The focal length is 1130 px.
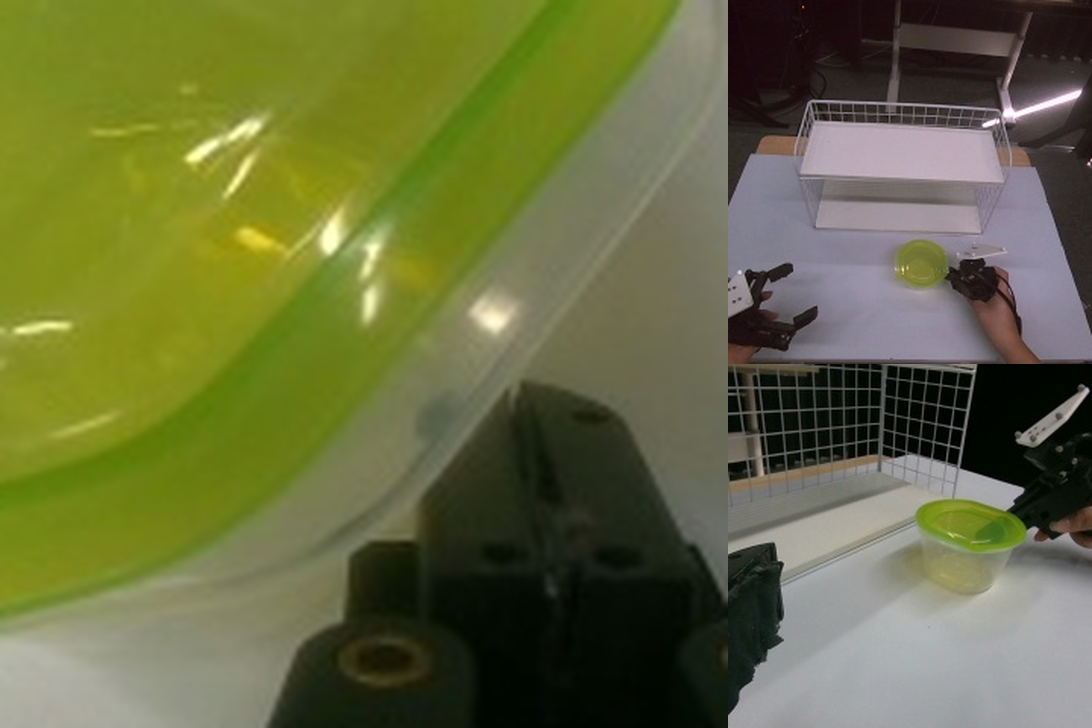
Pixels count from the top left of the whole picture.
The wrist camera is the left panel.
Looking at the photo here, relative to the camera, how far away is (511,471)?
0.298ft

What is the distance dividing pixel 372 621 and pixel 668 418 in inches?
2.36

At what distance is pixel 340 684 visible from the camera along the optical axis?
69 mm

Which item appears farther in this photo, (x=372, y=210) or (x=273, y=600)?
(x=372, y=210)

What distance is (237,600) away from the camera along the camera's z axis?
0.103 metres

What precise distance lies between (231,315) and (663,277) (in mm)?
51

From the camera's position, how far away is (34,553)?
4.13 inches

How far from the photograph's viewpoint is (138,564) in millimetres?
103

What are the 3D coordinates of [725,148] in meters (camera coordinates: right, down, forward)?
(0.046, -0.027, 0.142)

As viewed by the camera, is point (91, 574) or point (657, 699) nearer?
point (657, 699)

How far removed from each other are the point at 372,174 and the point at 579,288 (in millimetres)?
29

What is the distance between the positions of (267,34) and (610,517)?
0.333 feet

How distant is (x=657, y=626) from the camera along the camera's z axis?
0.245 feet

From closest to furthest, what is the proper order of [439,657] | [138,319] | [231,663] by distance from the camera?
[439,657] < [231,663] < [138,319]

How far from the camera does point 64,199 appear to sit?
144 mm

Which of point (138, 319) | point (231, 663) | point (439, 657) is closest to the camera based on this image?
point (439, 657)

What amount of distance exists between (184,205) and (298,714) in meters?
0.084

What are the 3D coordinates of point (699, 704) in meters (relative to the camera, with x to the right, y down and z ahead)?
(0.020, 0.021, 0.067)

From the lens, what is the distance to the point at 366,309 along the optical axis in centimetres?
11.7

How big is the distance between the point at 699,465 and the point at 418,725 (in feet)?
0.217

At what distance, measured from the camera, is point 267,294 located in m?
0.124

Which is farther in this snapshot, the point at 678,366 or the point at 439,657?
the point at 678,366

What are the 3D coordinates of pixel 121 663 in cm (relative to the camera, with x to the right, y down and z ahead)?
(-2.2, 2.8, 10.4)
